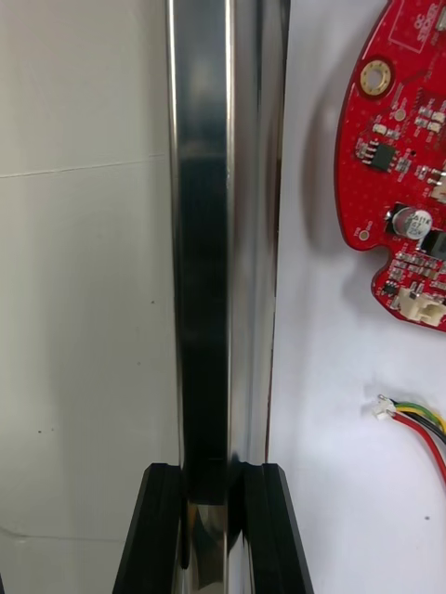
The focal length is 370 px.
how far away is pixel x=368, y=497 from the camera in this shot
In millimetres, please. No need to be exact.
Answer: Around 117 mm
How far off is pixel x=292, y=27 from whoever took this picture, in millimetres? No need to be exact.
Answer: Around 80 mm
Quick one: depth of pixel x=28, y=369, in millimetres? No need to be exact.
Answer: Around 112 mm
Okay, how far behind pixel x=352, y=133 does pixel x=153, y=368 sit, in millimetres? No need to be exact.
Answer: Around 33 mm
